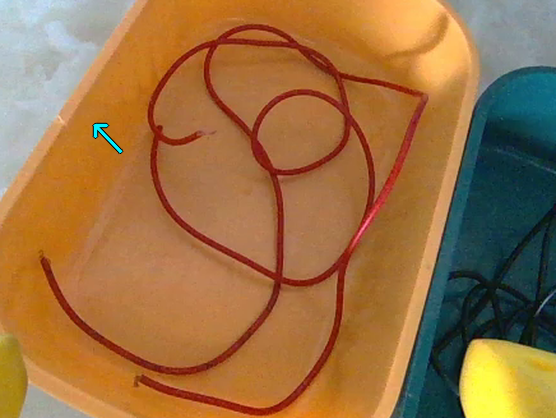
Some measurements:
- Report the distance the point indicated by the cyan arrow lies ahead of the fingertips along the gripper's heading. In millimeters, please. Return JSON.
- {"result_mm": 145}
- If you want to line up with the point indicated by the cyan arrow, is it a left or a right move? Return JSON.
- {"result": "left"}
